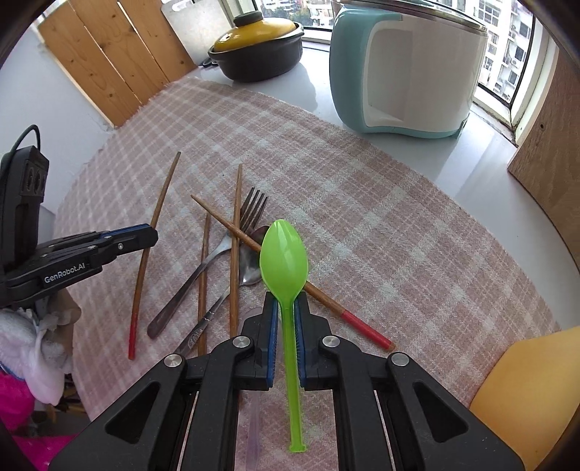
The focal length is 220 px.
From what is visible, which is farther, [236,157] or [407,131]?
[236,157]

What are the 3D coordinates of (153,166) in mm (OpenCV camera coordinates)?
(-193, -108, 271)

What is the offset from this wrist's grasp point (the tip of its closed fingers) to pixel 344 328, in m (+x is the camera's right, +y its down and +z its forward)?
(0.041, 0.027, 0.020)

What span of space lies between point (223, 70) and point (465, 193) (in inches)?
15.94

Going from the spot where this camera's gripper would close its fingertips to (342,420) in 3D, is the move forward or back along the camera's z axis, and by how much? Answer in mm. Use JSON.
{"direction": "back", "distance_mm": 84}

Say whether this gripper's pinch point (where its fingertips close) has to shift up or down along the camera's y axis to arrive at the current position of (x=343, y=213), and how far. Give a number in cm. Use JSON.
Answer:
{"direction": "up", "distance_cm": 5.9}

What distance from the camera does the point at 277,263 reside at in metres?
0.120

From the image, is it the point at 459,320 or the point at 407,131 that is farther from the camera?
the point at 407,131

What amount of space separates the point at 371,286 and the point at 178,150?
29.0 cm

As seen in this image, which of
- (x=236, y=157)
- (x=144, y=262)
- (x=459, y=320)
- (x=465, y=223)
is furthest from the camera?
(x=236, y=157)

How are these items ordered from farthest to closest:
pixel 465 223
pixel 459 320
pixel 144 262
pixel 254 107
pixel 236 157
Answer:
pixel 254 107 > pixel 236 157 > pixel 144 262 > pixel 465 223 > pixel 459 320

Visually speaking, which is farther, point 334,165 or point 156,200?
point 156,200

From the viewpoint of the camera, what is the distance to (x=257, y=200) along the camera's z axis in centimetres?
20.4

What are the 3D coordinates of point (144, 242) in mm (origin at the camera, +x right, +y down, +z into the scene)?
(-122, 1, 165)

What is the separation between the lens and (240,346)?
0.075 meters

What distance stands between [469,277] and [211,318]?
0.220 metres

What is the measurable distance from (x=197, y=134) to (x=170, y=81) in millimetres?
347

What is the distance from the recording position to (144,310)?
0.625 feet

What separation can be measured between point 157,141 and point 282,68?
23.8cm

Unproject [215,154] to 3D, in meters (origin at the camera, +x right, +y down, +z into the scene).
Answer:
(-0.085, -0.105, 0.245)

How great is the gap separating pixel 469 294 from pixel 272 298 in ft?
0.518

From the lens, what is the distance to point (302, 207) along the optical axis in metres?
0.192

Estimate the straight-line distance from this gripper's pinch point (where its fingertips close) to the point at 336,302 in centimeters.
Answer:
4.5

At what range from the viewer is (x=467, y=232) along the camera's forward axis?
15.0 cm

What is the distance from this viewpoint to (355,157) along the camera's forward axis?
200 mm

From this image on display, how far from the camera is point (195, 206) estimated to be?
0.221 metres

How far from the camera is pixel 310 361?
7.2 cm
